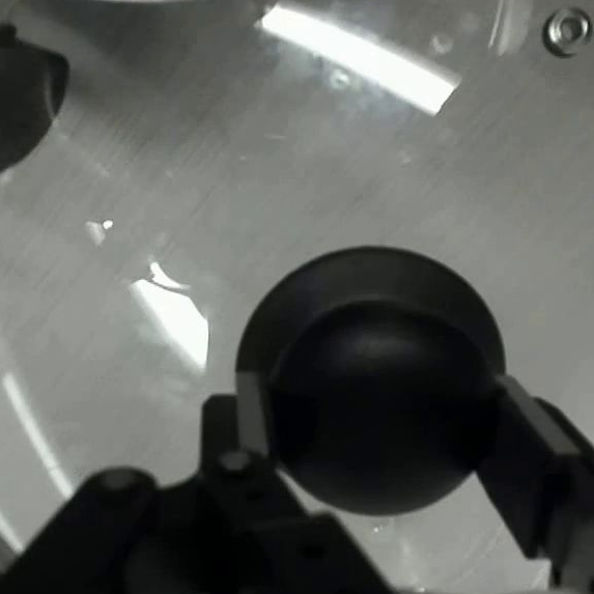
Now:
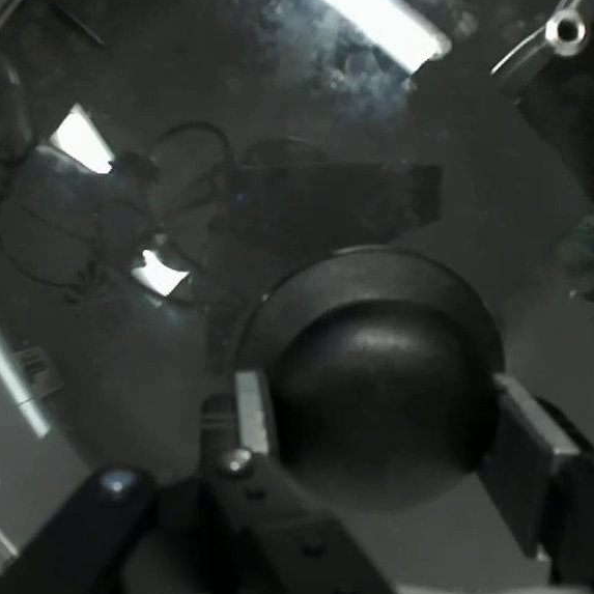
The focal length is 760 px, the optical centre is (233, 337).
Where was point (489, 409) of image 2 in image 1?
on the gripper
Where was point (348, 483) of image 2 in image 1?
moved
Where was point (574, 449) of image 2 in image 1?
on the gripper
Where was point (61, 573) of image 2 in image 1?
on the gripper
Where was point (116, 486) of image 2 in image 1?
on the gripper
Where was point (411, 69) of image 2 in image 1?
out of view
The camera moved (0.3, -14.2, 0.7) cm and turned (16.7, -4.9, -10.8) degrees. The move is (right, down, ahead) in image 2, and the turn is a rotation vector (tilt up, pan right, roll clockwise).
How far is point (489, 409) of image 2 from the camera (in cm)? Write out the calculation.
In image 1: it moves with the camera, so can't triangulate
Depth by eye: about 15.3 cm
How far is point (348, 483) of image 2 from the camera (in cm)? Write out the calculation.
In image 1: it moved, so can't triangulate
Depth by eye: about 14.9 cm
